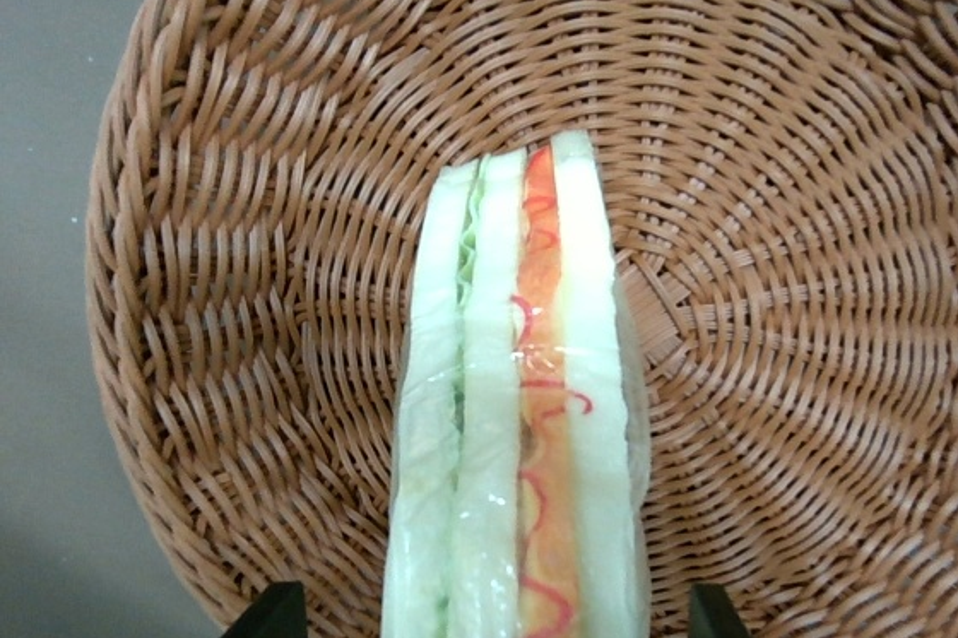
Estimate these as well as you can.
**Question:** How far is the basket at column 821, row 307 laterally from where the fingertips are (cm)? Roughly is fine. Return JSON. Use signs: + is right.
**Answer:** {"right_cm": 10}

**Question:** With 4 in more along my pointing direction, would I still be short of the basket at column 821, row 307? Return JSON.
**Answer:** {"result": false}

